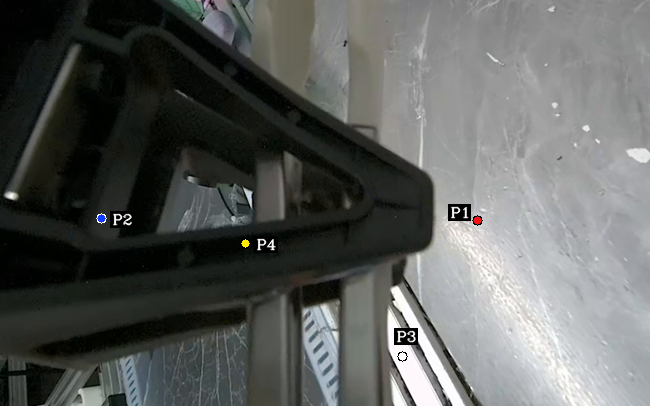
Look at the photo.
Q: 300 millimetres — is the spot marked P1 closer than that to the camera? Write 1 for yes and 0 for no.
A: 0
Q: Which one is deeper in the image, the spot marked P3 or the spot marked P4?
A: spot marked P3
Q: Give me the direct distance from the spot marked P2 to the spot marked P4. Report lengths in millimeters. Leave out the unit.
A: 25
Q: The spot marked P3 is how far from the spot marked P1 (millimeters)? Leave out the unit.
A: 127
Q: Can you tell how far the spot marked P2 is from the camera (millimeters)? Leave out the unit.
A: 82
